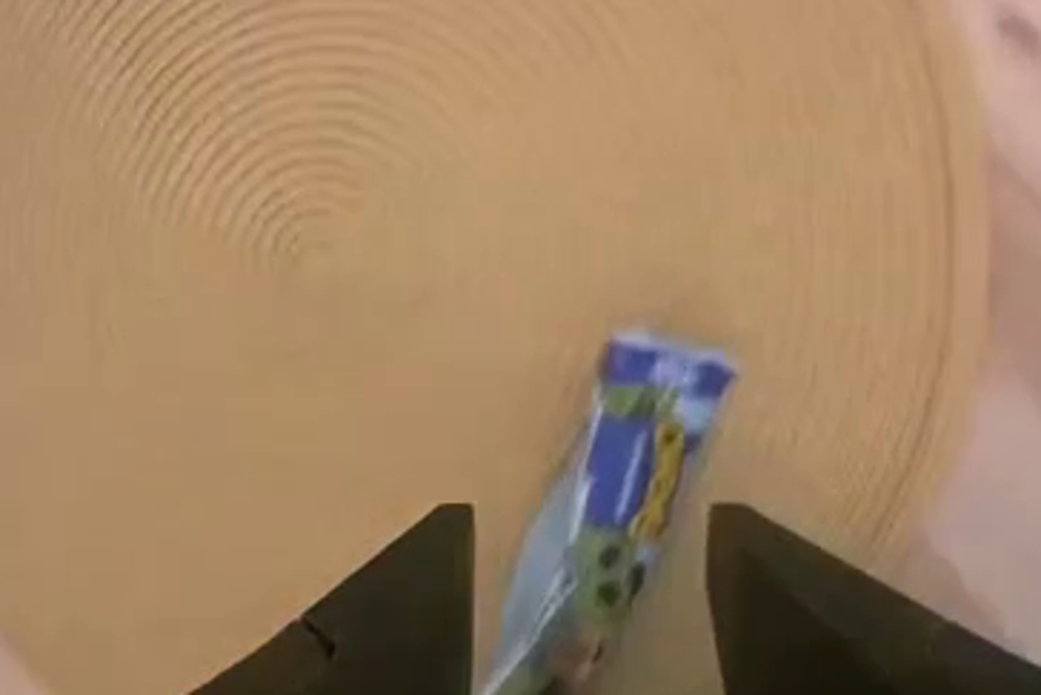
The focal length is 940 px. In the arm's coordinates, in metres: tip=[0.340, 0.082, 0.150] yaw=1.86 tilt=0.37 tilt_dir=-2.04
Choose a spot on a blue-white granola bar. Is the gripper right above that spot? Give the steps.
Blue-white granola bar: pixel (622, 496)
Going straight down, the gripper lands at: (692, 396)
Error right in the picture ~ -0.017 m
Error up in the picture ~ -0.025 m
Picture right, in the arm's axes = (cos(yaw), sin(yaw)) = (cos(1.86), sin(1.86)) = (-0.285, 0.958)
Picture up, in the arm's axes = (-sin(yaw), cos(yaw)) = (-0.958, -0.285)
Move = error right * picture right + error up * picture up = -0.017 * (-0.285, 0.958) + (-0.025) * (-0.958, -0.285) = (0.029, -0.009) m
Goal = tip + move = (0.340, 0.082) + (0.029, -0.009) = (0.369, 0.073) m
Distance to move = sqrt(0.029**2 + (-0.009)**2) = 0.030 m
Lined up (within 0.02 m)? 0.030 >= 0.02, so no
